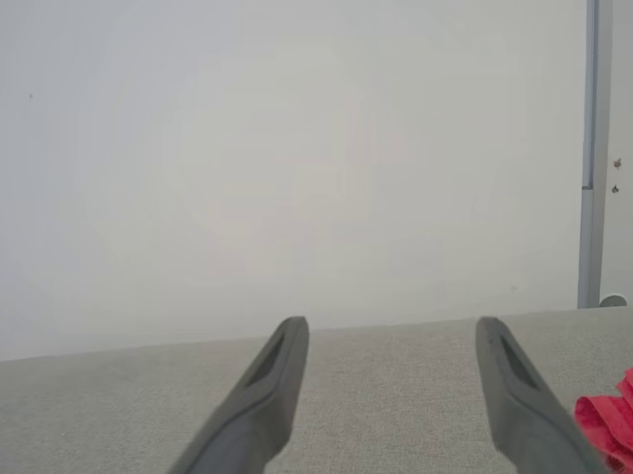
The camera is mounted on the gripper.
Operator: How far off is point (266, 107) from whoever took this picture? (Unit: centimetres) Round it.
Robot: I'd estimate 63 centimetres.
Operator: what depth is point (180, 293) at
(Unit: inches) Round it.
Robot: 30 inches.
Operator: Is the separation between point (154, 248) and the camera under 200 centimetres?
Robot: yes
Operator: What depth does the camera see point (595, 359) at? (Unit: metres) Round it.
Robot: The depth is 0.33 metres.
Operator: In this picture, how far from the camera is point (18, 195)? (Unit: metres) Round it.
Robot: Somewhere near 0.77 metres.
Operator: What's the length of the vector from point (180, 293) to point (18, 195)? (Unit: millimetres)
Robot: ~294 millimetres
